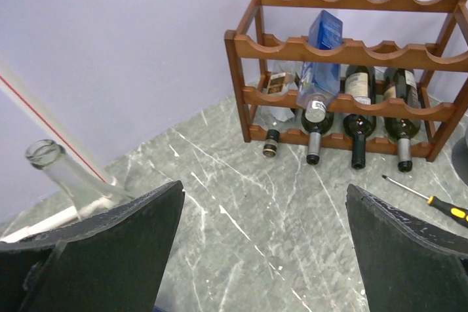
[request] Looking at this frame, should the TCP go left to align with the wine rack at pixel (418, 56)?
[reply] No
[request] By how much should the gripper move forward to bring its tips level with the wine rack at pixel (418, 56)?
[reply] Close to 32.7 cm.
